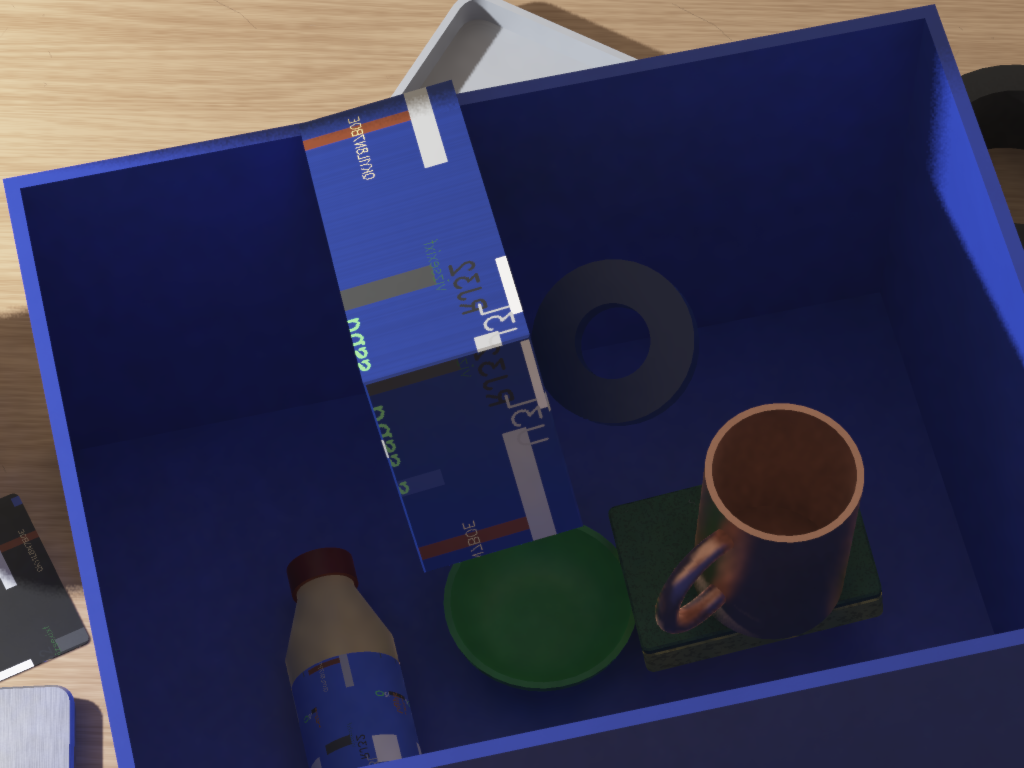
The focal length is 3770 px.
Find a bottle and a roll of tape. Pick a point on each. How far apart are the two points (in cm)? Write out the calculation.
Bottle: pixel (344, 669), depth ≈ 162.6 cm
Roll of tape: pixel (570, 323), depth ≈ 157.9 cm
Offset across the image ≈ 17.7 cm
Depth offset = 162.6 - 157.9 = 4.7 cm
Distance = √(offset across the image² + depth offset²) = √(17.7² + 4.7²) = 18.3 cm
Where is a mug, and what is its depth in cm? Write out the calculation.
Pixel: (774, 494)
Edge pixels: (699, 506), (848, 557)
Size in the image = √((848 - 699)² + (557 - 506)²) = 157 px
Real size ≈ 6.7 cm
Distance from the camera = focal length × real size / size in the image = 3770 × 6.7 / 157 = 160.9 cm
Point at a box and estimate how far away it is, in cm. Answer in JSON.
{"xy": [438, 327], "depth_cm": 145.3}
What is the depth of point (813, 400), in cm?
175.3
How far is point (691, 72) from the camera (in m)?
1.592
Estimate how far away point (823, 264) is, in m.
1.750
